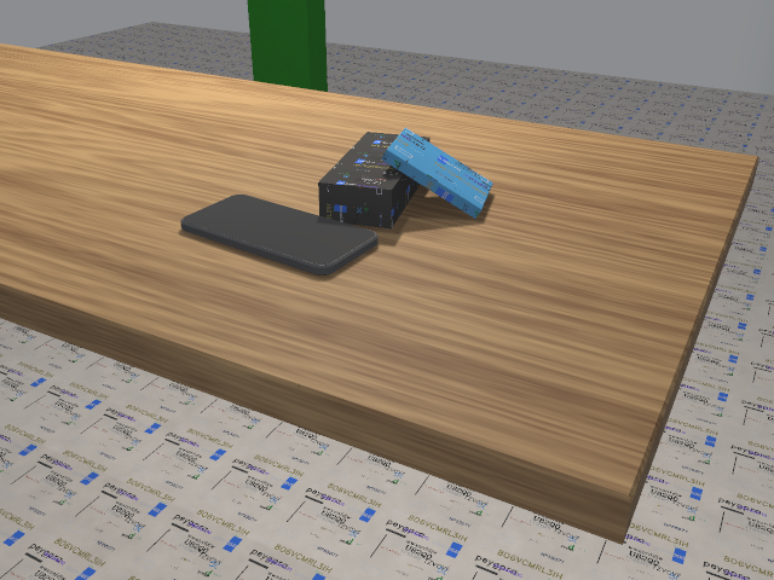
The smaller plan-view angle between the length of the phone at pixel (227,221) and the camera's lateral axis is 34 deg.
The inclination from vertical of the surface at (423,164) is 62 deg.
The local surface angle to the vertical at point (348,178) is 90 deg.
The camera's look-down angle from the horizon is 29 deg.
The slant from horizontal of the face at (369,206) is 90 deg.
